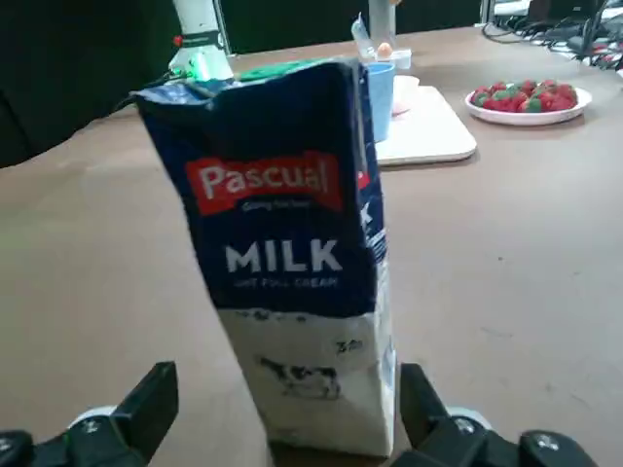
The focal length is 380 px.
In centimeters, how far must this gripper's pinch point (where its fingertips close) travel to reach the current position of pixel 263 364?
2.2

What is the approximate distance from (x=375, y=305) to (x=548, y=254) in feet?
0.830

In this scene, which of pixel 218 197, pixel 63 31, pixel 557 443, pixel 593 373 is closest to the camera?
pixel 557 443

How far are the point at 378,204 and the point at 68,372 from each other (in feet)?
0.900

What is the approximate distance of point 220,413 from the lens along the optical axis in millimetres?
239

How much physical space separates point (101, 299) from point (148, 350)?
98mm

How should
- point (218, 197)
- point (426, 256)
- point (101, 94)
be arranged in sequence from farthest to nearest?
point (101, 94)
point (426, 256)
point (218, 197)

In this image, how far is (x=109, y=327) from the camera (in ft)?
1.047

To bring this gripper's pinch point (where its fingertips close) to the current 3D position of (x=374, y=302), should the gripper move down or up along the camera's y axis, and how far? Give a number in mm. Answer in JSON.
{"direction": "up", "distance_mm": 29}

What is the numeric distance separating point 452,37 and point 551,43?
0.420 meters

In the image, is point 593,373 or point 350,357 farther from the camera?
point 593,373

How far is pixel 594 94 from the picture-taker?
2.154ft

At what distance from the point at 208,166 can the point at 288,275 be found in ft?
0.162

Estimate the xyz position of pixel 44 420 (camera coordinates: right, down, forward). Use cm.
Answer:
(-18.0, 12.5, 25.1)

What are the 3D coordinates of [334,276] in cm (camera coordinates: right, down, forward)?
(0.8, 1.5, 14.0)

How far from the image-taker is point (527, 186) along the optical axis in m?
0.425

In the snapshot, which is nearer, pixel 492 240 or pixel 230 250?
pixel 230 250

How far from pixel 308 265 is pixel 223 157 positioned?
0.159 ft

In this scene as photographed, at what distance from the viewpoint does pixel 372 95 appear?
53.8 cm

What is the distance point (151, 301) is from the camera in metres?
0.341

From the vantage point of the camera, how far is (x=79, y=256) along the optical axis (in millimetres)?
420

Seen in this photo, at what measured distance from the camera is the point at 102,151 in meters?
0.745

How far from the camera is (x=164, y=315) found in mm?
322

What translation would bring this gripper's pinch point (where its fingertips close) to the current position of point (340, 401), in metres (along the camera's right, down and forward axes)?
(0.022, 0.024, 0.022)

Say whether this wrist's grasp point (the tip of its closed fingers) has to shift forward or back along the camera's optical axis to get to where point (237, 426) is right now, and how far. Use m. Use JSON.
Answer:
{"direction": "forward", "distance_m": 0.075}

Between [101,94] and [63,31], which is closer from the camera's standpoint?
[63,31]

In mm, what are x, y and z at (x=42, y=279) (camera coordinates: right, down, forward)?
(-283, 47, 391)
